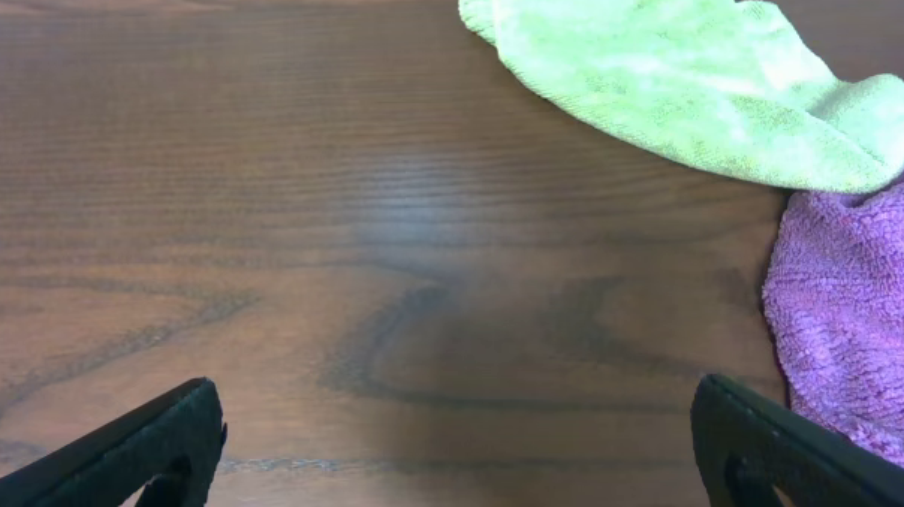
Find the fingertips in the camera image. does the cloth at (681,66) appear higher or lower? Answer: higher
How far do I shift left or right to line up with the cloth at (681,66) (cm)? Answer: right by 11.4
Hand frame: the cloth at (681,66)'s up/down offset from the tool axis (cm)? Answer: up by 4.8
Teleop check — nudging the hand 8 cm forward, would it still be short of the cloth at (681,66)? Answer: yes
